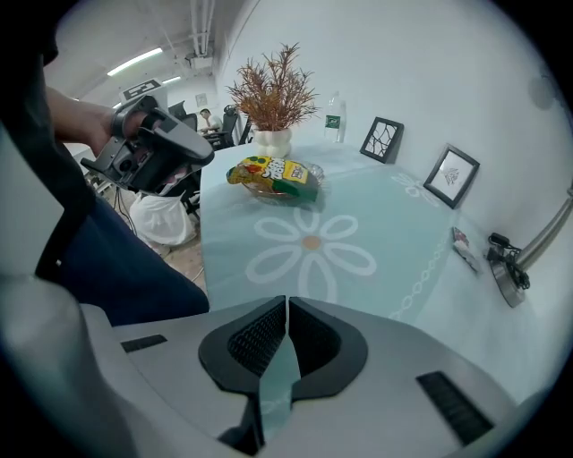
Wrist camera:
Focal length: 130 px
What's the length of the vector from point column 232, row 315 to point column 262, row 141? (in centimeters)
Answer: 39.8
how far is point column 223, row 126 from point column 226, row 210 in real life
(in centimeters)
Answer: 323.7
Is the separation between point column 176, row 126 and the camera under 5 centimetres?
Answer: nope
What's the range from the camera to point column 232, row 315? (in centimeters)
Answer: 6.8
